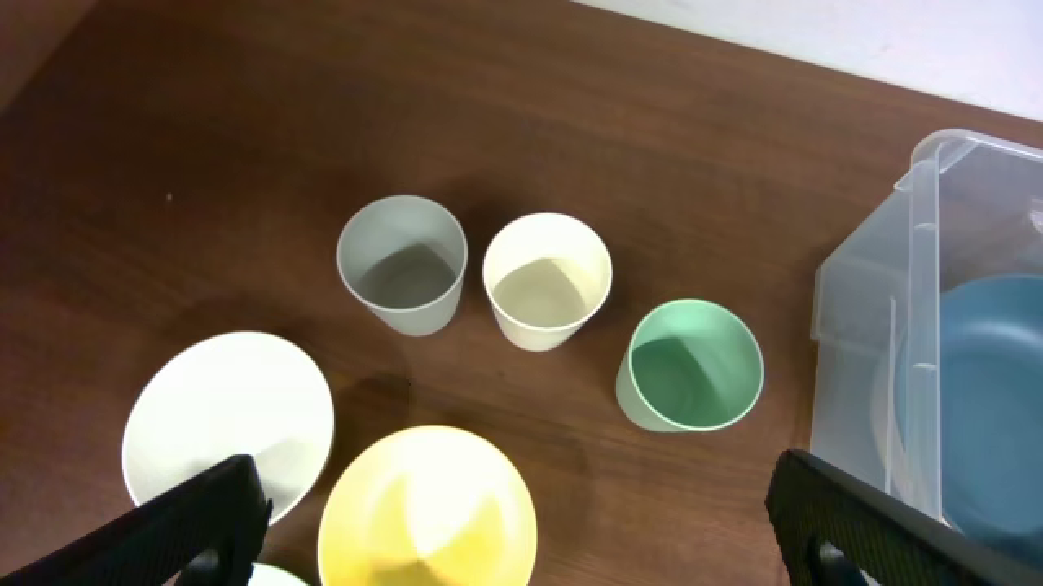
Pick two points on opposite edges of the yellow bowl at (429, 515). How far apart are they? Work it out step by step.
Real size ~ 11.8 cm
Opposite edges: (326, 506), (532, 506)
Apparent size = 532 - 326 = 206 px
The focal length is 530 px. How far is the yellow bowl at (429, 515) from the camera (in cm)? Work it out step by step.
Depth = focal length * real size / apparent size = 530 * 11.8 / 206 = 30.4 cm
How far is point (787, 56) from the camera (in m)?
0.508
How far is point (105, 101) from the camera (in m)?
0.449
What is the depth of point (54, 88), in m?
0.451
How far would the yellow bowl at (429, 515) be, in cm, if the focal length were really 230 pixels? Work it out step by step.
Depth = focal length * real size / apparent size = 230 * 11.8 / 206 = 13.2 cm
